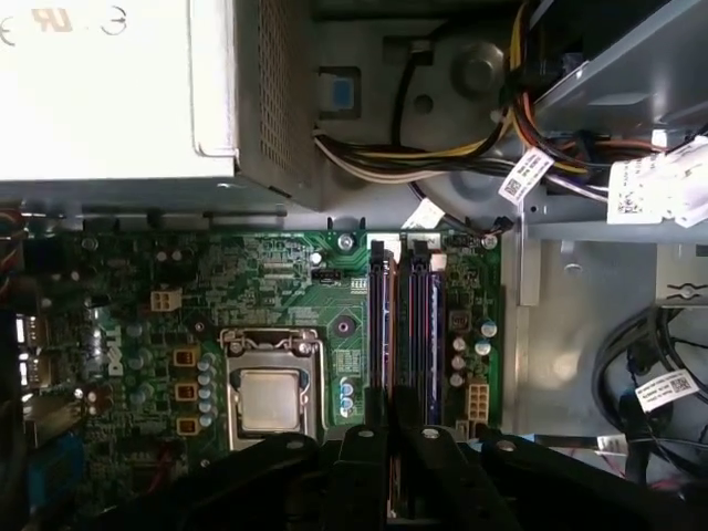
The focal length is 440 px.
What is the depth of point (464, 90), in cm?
22.4
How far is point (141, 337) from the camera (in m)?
0.228
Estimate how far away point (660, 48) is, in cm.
11.4
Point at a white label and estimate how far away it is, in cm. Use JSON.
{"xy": [532, 166], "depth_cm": 19.0}
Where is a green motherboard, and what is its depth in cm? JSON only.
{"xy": [144, 325], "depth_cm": 22.6}
